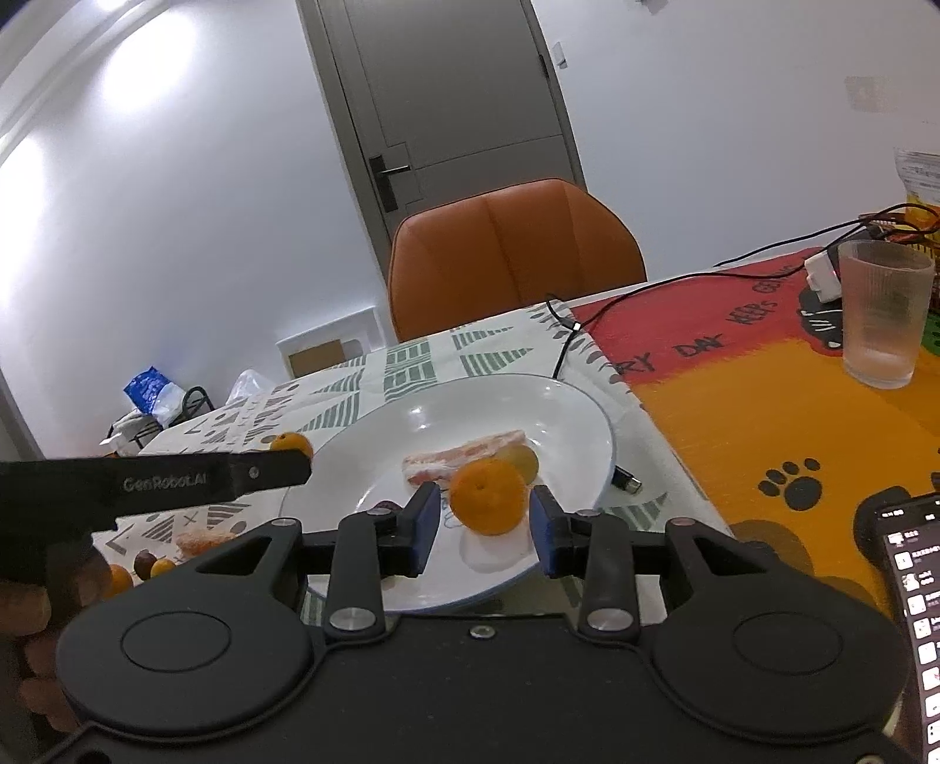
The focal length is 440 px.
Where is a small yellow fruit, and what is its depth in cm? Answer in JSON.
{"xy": [517, 455], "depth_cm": 25.2}
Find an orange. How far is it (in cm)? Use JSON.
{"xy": [487, 489], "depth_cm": 22.1}
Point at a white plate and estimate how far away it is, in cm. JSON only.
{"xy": [357, 471], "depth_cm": 30.1}
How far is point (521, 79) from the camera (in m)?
1.417
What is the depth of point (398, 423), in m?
0.328
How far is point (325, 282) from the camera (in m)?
1.668
